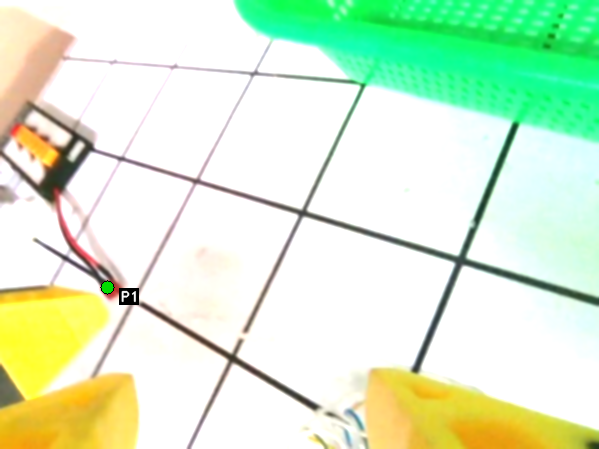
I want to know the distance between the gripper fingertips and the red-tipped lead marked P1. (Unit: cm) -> 29.1cm
